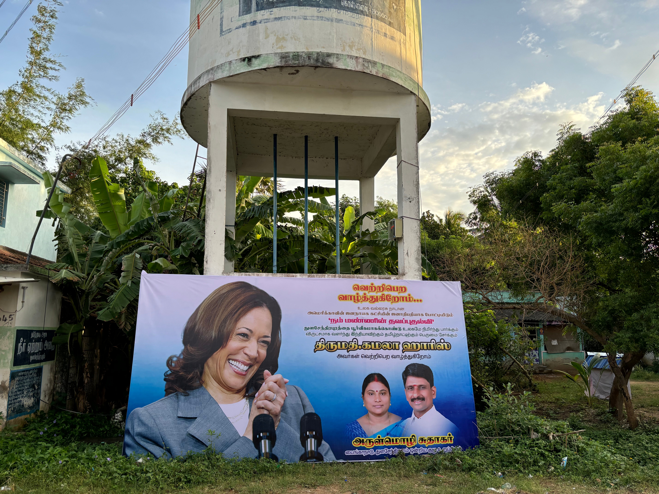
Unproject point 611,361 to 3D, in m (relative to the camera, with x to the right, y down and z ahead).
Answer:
(5.93, 2.42, 10.25)

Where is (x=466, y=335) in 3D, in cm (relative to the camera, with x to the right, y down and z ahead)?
(230, 149, 816)

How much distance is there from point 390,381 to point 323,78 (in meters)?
4.98

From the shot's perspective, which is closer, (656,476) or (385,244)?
(656,476)

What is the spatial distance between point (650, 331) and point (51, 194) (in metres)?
10.8

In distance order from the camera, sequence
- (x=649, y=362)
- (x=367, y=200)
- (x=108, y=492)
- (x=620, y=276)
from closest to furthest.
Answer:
(x=108, y=492) → (x=620, y=276) → (x=367, y=200) → (x=649, y=362)

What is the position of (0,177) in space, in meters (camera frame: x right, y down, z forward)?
(-8.14, -1.71, 12.02)

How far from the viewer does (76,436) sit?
312 inches

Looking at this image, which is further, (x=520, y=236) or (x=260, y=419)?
(x=520, y=236)

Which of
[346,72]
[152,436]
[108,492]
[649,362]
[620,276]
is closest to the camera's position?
[108,492]

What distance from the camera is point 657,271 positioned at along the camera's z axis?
9.21 meters

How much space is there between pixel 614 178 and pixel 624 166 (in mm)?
765

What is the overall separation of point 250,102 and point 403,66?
108 inches

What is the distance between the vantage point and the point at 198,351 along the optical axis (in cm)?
682

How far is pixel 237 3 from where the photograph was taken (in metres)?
8.27

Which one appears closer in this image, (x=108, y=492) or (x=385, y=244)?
(x=108, y=492)

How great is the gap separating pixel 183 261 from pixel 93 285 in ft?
5.27

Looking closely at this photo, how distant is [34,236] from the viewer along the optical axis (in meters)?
7.79

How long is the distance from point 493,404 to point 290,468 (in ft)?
10.7

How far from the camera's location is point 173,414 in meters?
6.45

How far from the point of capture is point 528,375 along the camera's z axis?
1412cm

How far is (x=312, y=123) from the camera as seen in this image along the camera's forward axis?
9461 mm

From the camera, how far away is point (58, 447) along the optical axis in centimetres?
657
